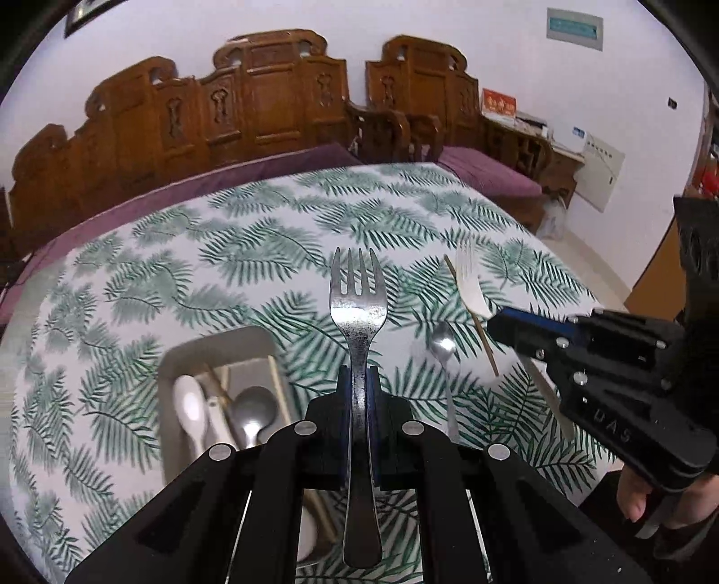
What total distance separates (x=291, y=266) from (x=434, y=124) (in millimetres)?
721

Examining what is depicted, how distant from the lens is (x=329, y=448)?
0.247ft

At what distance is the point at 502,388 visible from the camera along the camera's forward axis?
26.6 centimetres

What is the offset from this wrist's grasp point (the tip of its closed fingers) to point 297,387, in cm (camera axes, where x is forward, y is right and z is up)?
(13.4, -6.1, -4.7)

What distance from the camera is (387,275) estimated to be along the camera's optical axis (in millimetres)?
379

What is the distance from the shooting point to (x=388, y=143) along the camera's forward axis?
81.5 centimetres

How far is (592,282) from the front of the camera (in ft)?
3.875

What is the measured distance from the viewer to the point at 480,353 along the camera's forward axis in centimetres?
29.6

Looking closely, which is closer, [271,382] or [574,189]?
[271,382]

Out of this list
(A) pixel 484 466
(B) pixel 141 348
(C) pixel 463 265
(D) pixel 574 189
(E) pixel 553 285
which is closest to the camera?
(A) pixel 484 466

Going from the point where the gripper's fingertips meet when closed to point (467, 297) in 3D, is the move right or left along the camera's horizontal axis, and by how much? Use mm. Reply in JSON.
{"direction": "right", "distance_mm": 67}

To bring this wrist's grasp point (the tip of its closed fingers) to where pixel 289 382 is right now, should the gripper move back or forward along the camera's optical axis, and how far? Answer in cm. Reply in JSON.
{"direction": "forward", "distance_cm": 13.6}

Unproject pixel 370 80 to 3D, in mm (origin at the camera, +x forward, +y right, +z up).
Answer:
(1031, 59, 1115)

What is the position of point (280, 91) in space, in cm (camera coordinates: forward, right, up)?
(94.0, -35.5, 97.0)

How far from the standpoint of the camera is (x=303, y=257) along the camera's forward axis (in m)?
0.403

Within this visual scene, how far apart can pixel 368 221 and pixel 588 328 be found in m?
0.409

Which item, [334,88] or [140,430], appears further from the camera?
[334,88]

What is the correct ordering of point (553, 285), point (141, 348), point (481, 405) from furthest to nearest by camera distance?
1. point (553, 285)
2. point (141, 348)
3. point (481, 405)

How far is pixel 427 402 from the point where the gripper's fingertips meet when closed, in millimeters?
156

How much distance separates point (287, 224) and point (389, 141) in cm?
57.0

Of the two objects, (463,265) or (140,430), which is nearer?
(463,265)

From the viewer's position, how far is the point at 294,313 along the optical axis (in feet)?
1.079

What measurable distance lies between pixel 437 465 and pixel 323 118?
4.515ft

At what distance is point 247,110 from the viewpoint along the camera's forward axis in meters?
0.938

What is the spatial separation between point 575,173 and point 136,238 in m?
2.178

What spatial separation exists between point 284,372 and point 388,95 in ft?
4.643

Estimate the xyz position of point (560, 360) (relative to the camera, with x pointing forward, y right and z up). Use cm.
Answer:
(10.4, 9.5, -2.6)
